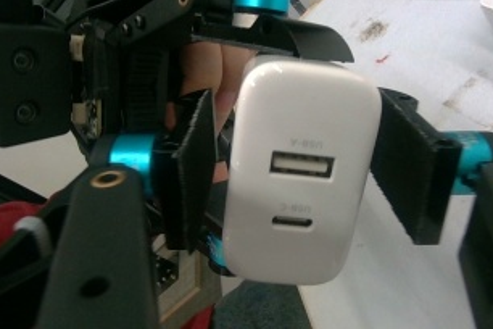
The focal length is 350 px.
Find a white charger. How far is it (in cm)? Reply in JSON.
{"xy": [308, 118], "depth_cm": 8.5}
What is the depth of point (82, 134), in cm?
15.8
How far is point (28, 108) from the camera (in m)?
0.137
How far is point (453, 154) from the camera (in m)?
0.082
